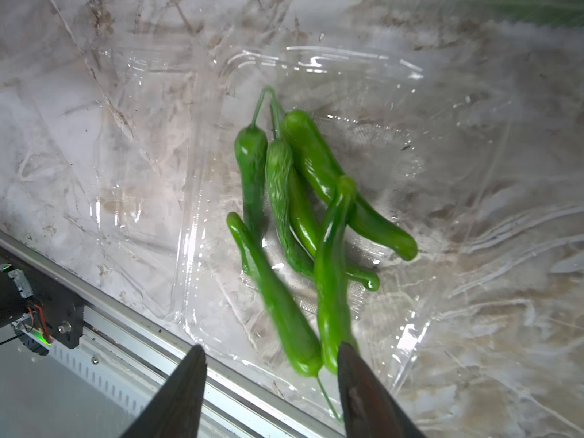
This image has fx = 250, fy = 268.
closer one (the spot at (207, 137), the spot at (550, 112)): the spot at (550, 112)
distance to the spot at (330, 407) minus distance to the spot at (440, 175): 57 mm
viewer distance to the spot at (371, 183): 166 mm
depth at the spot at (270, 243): 193 mm
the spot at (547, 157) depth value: 143 mm
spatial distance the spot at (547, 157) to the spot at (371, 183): 88 mm
